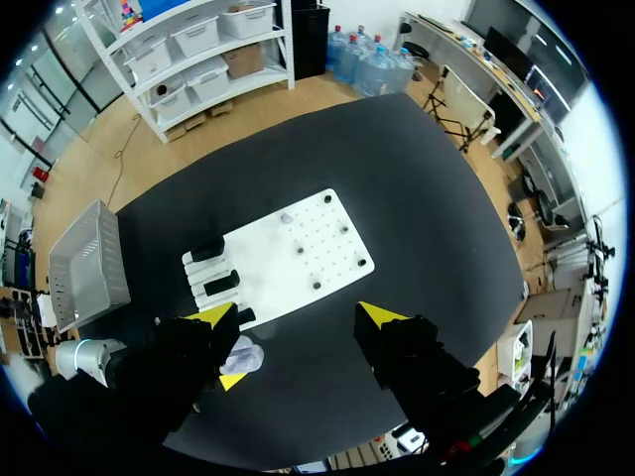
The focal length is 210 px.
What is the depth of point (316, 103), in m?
1.42
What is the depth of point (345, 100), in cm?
143.0
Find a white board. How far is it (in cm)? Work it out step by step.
Pixel: (294, 257)
Opposite edges: (256, 220), (296, 308)
Size in pixels = √((296 − 256)² + (308 − 220)²) = 97 px
Physical size ≈ 15.8 cm
Distance = focal length × physical size ÷ size in pixels = 210 × 15.8 ÷ 97 = 34.2 cm
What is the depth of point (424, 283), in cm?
32.0
